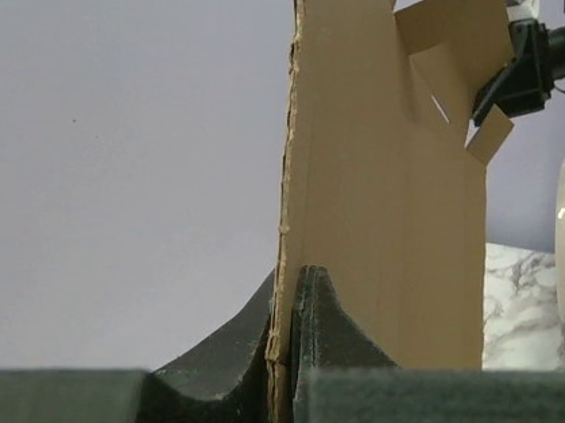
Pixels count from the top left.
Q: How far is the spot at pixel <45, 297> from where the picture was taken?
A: Roughly 59.9 centimeters
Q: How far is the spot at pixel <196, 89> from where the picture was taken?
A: Roughly 70.3 centimeters
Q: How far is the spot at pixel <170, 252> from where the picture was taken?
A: Roughly 70.9 centimeters
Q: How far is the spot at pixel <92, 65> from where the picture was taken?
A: Roughly 60.0 centimeters
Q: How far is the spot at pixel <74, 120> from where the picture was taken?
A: Roughly 59.6 centimeters
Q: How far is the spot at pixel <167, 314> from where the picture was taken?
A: Roughly 71.8 centimeters
